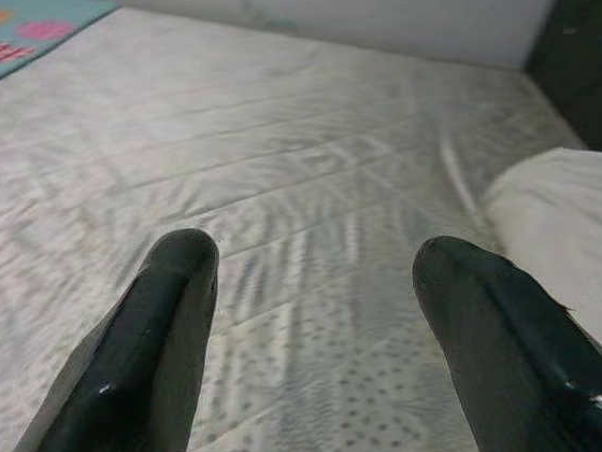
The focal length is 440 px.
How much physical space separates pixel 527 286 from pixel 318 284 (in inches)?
19.37

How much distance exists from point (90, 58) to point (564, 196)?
3.258 ft

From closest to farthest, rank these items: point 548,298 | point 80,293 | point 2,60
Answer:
point 548,298, point 80,293, point 2,60

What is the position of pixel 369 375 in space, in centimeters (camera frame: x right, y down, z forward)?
(7.3, 16.0, 47.5)

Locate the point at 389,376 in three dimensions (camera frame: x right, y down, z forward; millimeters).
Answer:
(96, 163, 478)

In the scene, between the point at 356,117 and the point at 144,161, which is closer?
the point at 144,161

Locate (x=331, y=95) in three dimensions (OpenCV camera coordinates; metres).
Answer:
(0.071, -0.302, 1.015)

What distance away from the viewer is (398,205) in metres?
0.724

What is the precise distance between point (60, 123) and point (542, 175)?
799 mm

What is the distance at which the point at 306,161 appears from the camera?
2.570ft

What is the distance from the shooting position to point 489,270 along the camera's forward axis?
82 mm

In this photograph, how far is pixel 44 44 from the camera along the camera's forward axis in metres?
1.022

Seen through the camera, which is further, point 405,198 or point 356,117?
point 356,117

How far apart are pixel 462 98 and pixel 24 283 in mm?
1006

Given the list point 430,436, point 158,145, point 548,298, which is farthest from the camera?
point 158,145

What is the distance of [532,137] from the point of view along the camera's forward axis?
3.200ft

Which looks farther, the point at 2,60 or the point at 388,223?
the point at 2,60

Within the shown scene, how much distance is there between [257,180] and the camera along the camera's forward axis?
0.718m

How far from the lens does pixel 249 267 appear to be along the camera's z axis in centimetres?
56.9

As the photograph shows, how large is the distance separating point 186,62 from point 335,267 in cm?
71.9

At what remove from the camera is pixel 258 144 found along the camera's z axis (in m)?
0.806

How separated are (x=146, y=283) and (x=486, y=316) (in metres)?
0.058

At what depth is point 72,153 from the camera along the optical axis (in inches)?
28.00
